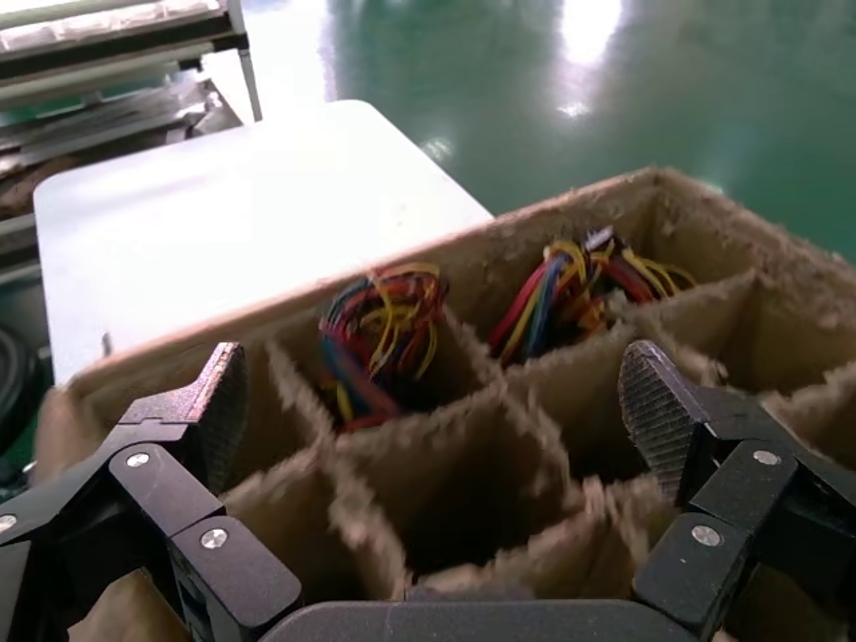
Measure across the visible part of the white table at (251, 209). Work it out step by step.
True size ≈ 58.5 cm
Edge pixels: (45, 285), (418, 148)
Apparent size = √((418 - 45)² + (285 - 148)²) = 397 px
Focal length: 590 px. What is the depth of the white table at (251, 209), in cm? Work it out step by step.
Distance from the camera = focal length · true size / apparent size = 590 · 58.5 / 397 = 86.9 cm
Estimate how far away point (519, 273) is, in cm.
37.6
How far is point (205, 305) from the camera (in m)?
0.719
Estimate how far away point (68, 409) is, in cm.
26.7
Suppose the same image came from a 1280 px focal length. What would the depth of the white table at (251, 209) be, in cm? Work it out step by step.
Distance from the camera = focal length · true size / apparent size = 1280 · 58.5 / 397 = 188.6 cm
